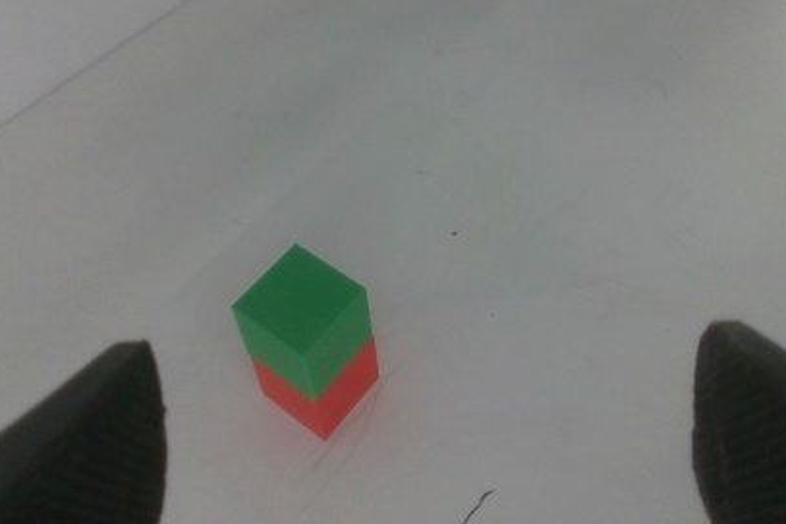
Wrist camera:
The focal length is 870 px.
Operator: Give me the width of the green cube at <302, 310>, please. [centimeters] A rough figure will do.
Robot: about 6 cm
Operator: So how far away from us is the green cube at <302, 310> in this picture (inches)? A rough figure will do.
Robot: about 17 in
